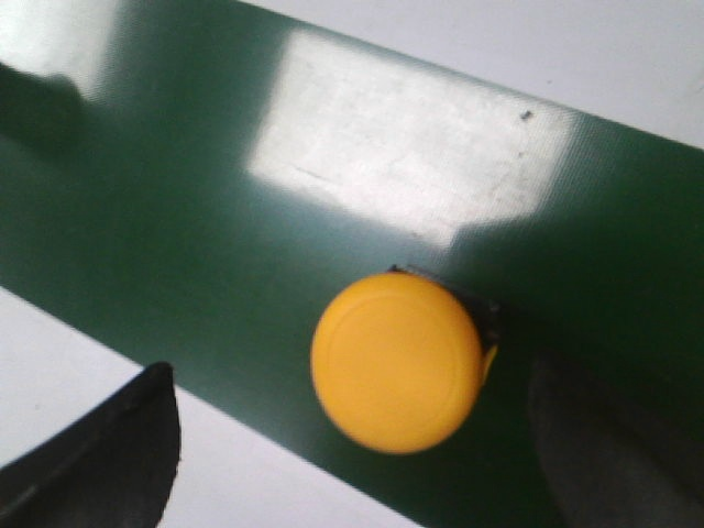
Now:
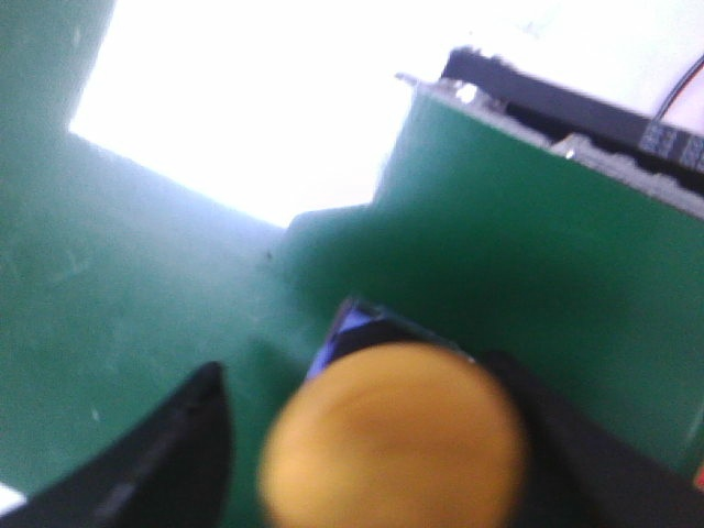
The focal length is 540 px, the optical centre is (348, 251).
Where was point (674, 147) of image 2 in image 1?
out of view
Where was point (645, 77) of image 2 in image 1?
out of view
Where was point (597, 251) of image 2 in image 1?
out of view
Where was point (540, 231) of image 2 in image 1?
out of view
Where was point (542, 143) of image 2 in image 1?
out of view
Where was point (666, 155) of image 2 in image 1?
out of view
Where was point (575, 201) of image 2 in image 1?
out of view
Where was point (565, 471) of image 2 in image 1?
on the gripper
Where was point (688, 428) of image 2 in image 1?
out of view
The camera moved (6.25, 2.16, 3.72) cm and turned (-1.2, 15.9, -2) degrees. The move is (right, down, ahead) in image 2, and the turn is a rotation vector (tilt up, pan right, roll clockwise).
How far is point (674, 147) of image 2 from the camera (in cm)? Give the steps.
Match in image 1: out of view, so can't triangulate
Depth ≈ 16.1 cm
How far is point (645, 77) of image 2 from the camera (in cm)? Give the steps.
Match in image 1: out of view, so can't triangulate
Depth ≈ 22.5 cm
